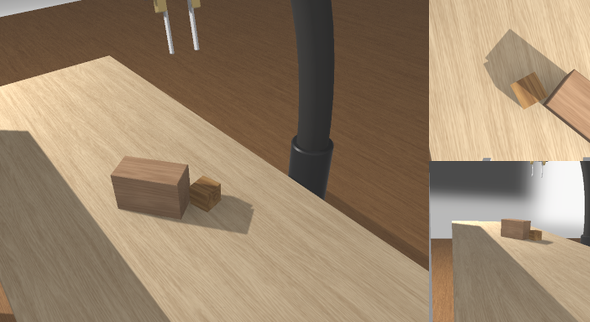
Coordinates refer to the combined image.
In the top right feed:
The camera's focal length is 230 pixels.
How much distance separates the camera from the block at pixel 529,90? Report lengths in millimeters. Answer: I'd estimate 337 millimeters.
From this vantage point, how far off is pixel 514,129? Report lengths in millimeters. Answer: Roughly 373 millimeters.
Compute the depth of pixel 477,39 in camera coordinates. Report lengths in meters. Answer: Depth: 0.395 meters.
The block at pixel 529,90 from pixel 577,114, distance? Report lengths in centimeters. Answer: Roughly 8.1 centimeters.
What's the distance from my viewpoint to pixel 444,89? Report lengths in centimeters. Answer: Roughly 38.9 centimeters from the viewpoint.
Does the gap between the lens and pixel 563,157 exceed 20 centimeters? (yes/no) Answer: Yes
